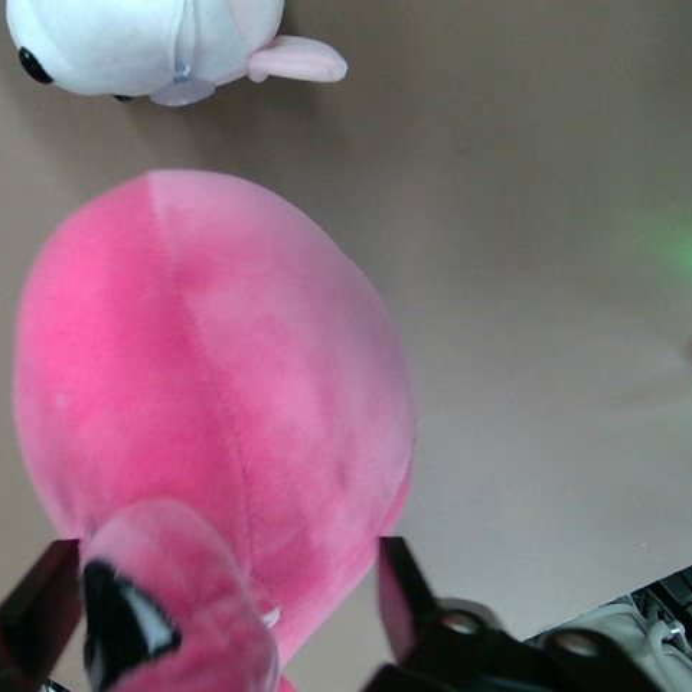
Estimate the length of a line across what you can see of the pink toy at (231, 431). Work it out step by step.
Physical size ≈ 14.7 cm
Edge pixels: (19, 431), (413, 431)
Size in pixels = 413 - 19 = 394 px
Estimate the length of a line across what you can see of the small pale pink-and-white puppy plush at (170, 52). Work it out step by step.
Physical size ≈ 12.7 cm
Edge pixels: (19, 52), (336, 52)
Size in pixels = 336 - 19 = 317 px
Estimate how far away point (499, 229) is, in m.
0.475
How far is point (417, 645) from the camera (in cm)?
10.4
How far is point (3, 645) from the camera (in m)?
0.105
